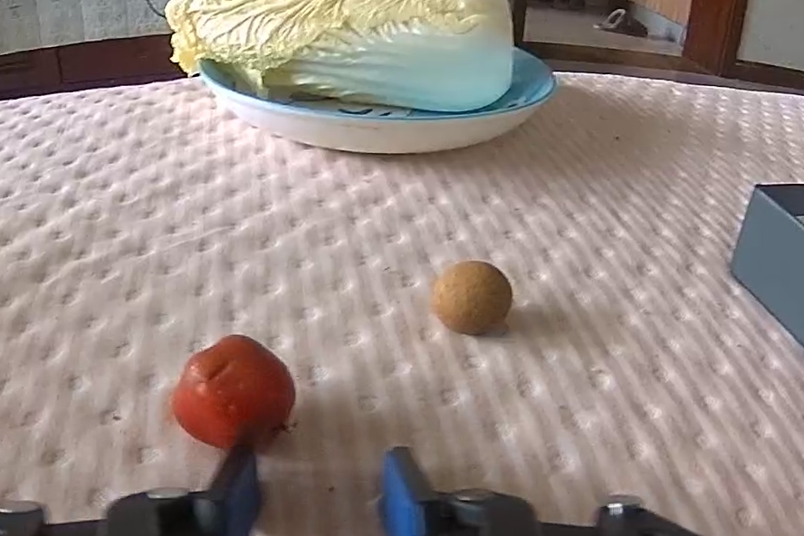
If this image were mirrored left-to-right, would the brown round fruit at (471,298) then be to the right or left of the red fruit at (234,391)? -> left
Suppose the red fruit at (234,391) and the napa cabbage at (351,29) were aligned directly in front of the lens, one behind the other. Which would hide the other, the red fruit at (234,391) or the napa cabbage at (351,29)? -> the red fruit
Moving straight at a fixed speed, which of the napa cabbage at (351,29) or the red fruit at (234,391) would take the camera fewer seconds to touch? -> the red fruit
